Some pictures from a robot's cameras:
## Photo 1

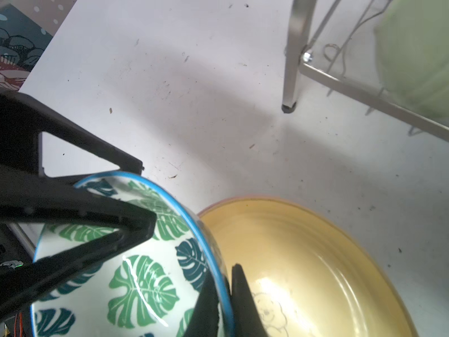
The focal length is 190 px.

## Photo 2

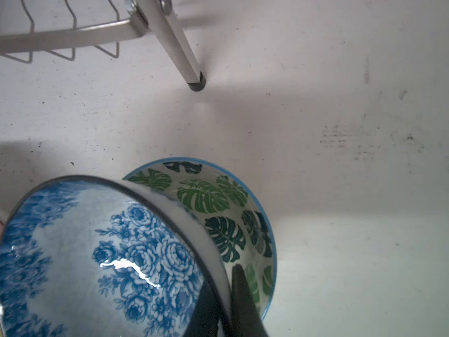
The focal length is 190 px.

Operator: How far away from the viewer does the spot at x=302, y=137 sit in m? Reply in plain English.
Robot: The image puts the spot at x=302, y=137 at a depth of 0.164 meters.
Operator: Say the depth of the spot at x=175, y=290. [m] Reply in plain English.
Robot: The distance between the camera and the spot at x=175, y=290 comes out to 0.123 meters.
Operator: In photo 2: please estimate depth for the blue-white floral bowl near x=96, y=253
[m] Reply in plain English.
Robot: The estimated depth of the blue-white floral bowl near x=96, y=253 from the camera is 0.118 meters.
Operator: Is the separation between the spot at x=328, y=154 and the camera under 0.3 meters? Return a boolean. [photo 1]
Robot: true
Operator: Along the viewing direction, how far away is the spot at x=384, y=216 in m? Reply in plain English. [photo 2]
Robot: The spot at x=384, y=216 lies at roughly 0.157 meters from the camera.
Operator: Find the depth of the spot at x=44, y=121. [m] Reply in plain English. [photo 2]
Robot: The distance from the camera to the spot at x=44, y=121 is 0.191 meters.
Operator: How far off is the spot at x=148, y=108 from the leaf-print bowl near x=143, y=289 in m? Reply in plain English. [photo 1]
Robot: Measured point to point, the leaf-print bowl near x=143, y=289 and the spot at x=148, y=108 are 0.226 meters apart.
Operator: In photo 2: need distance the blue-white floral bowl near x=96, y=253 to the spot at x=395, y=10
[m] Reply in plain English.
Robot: Measured in 3D, the distance from the blue-white floral bowl near x=96, y=253 to the spot at x=395, y=10 is 0.284 meters.
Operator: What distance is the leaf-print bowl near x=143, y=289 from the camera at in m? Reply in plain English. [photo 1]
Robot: The image puts the leaf-print bowl near x=143, y=289 at a depth of 0.129 meters.
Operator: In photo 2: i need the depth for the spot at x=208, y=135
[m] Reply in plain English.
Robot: Looking through the camera, the spot at x=208, y=135 is about 0.172 meters away.
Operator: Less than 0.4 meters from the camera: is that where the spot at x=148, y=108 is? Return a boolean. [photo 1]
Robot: true
